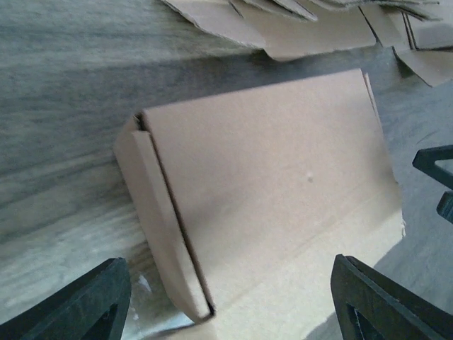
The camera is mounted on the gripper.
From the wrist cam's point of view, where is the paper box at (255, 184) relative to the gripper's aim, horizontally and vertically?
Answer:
Adjust 1.3 centimeters right and 0.8 centimeters up.
